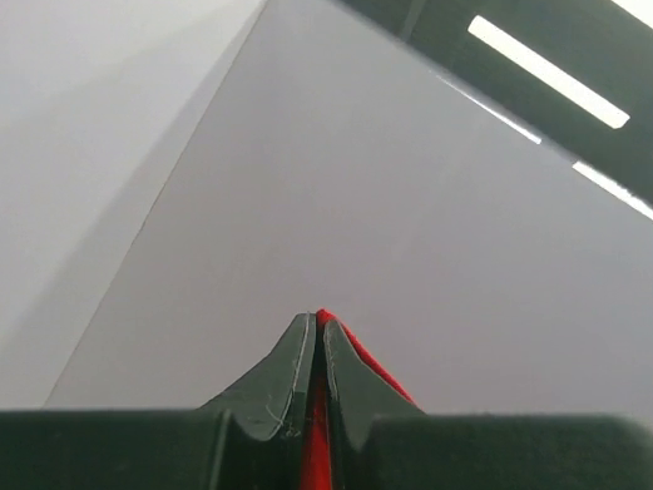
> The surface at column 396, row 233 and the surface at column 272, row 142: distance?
~25.4 centimeters.
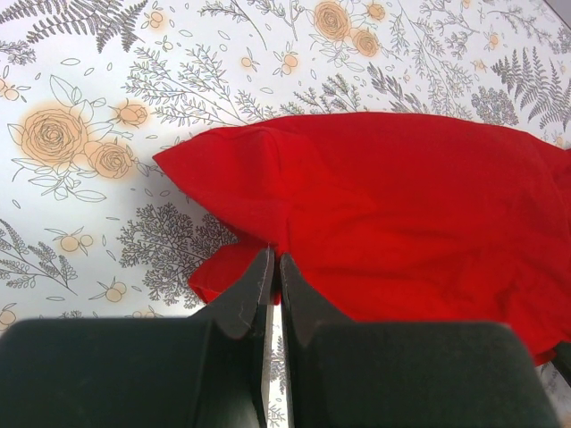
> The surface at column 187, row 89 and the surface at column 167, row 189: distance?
~8.3 centimeters.
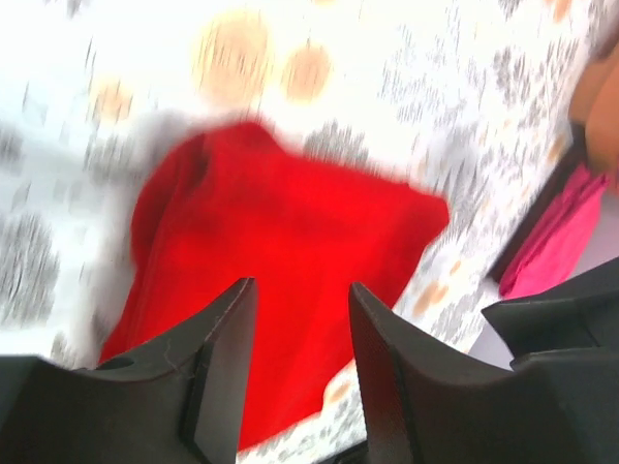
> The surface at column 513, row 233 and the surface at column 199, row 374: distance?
~58.5 centimeters.
